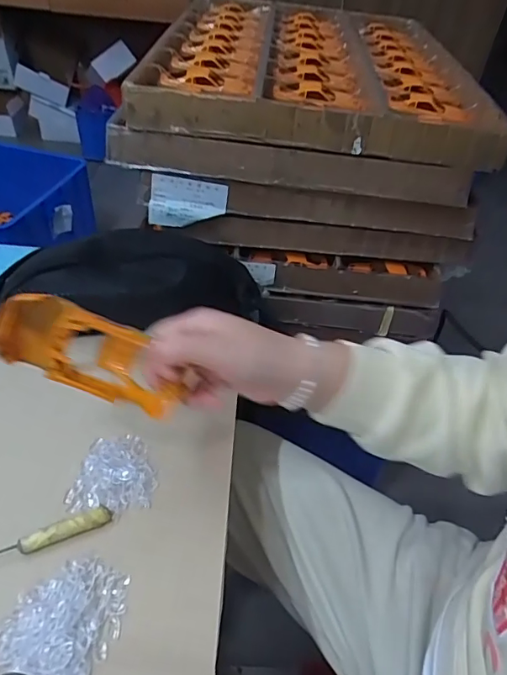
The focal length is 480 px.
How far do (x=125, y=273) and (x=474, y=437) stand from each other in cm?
36.6

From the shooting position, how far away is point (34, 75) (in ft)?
7.911

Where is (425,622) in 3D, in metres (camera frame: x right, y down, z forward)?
(0.162, 0.267, 0.441)

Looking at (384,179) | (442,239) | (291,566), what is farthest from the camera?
(442,239)

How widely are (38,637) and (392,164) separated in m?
0.583

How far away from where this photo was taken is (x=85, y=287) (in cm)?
49.7

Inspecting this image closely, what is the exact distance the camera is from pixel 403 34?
1019mm

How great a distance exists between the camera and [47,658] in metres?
0.302

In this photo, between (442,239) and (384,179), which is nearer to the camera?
(384,179)

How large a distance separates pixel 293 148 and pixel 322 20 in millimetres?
631

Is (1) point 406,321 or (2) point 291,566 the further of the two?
(1) point 406,321

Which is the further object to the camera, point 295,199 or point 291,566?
point 295,199

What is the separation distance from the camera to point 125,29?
242.2cm

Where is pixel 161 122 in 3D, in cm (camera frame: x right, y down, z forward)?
(-11.0, -25.5, 56.8)

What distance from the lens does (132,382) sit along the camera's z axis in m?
0.367

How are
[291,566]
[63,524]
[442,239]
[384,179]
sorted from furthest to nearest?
[442,239], [384,179], [291,566], [63,524]

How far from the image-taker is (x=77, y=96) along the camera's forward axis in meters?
2.455

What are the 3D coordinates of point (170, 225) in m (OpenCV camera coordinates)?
(-0.114, -0.153, 0.653)

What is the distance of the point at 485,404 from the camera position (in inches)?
14.63

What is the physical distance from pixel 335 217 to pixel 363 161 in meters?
0.083

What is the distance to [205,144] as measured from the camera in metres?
0.584

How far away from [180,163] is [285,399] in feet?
1.199

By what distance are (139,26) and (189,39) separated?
2041mm
